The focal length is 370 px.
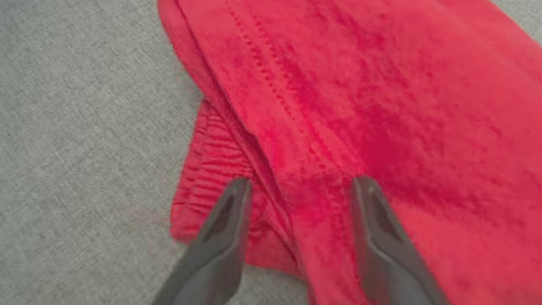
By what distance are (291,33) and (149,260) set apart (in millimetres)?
87

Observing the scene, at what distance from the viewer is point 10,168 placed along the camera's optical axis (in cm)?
14.2

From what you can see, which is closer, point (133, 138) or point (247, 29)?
point (247, 29)

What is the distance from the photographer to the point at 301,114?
4.48 inches

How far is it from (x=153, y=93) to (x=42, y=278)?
77 millimetres

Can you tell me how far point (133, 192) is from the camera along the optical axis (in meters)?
0.136

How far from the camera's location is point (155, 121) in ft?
0.489

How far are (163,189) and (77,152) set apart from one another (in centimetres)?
3.8

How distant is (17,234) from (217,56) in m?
0.092

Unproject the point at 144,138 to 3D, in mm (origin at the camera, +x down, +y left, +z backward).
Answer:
(-5, 48, -146)

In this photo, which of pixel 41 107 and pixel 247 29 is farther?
pixel 41 107

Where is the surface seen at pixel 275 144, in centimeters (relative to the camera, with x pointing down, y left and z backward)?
(-0.2, -0.1, -11.2)

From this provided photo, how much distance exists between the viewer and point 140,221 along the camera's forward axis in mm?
131

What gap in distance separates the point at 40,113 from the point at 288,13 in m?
0.107

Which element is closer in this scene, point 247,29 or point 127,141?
point 247,29

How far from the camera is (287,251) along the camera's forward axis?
0.114 metres

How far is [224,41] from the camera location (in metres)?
0.118

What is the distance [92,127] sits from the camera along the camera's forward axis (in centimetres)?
14.9

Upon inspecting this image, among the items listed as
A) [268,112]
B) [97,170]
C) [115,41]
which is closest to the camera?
[268,112]

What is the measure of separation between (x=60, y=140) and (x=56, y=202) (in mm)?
26

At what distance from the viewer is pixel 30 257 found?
0.128 metres

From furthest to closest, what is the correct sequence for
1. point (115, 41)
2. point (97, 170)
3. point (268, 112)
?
point (115, 41) > point (97, 170) > point (268, 112)

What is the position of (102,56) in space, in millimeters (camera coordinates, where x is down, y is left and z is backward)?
(-41, 73, -164)
